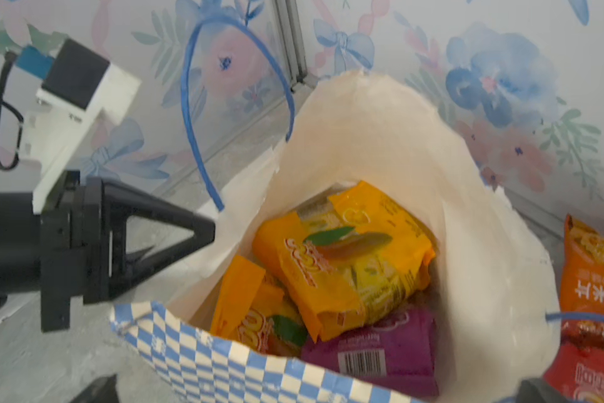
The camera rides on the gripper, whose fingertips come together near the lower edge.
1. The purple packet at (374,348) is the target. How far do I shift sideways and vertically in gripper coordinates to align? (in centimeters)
4.7 centimeters right, 25.6 centimeters down
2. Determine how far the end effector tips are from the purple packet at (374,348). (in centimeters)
~35.1 centimeters
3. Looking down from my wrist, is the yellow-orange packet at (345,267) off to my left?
no
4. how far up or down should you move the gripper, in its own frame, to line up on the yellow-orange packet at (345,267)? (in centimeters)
20.3 centimeters down
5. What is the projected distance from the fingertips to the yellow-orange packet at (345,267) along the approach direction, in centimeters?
~28.7 centimeters
